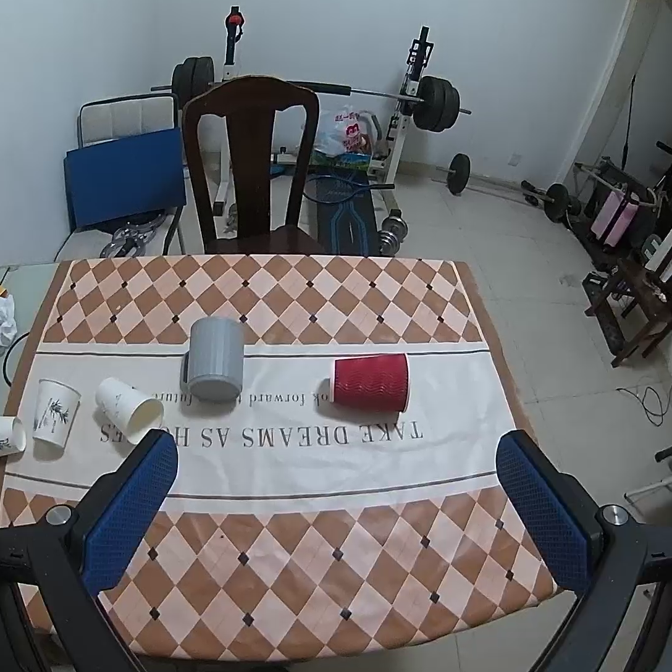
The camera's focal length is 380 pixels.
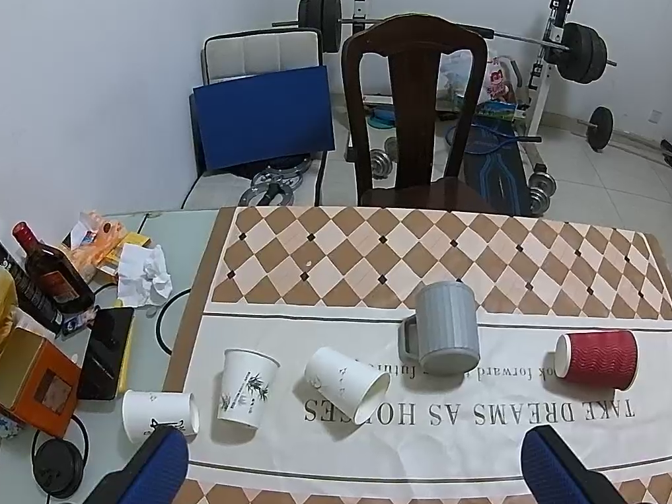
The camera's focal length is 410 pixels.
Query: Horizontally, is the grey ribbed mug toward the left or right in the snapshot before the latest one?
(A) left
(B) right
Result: (A)
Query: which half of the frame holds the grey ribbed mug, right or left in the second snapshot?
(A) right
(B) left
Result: (A)
